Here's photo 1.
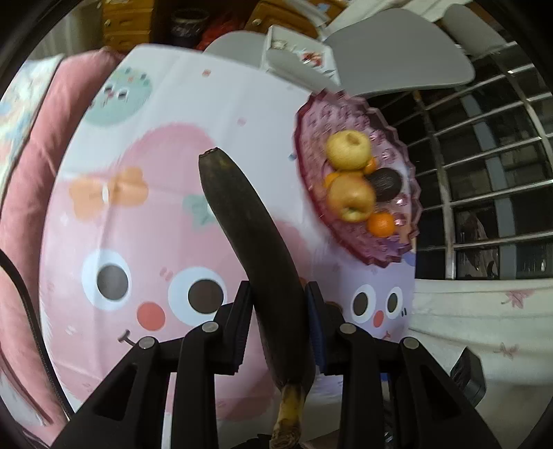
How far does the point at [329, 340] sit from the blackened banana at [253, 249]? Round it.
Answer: 2in
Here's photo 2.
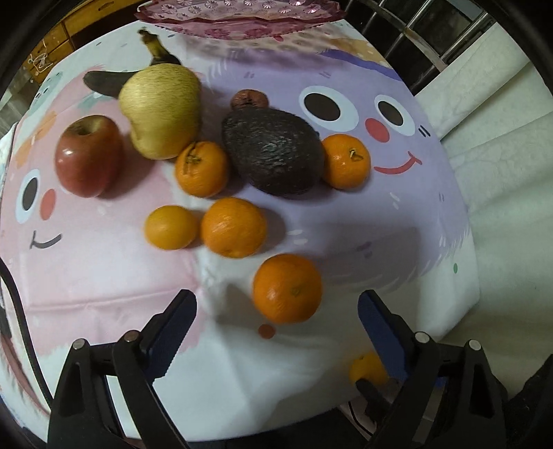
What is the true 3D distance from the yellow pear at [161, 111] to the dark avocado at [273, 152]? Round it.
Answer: 3in
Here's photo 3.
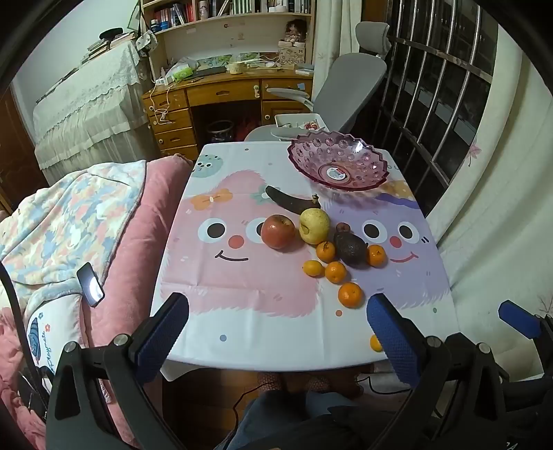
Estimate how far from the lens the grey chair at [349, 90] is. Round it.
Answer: 27in
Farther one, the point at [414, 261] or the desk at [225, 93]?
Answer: the desk at [225, 93]
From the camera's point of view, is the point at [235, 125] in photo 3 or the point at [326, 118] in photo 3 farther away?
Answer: the point at [235, 125] in photo 3
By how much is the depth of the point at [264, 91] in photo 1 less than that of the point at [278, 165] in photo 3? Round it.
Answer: 12in
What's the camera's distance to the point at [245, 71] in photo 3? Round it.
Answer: 44in
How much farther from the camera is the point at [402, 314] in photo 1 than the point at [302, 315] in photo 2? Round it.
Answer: 10in
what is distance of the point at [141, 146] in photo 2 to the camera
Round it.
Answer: 5in
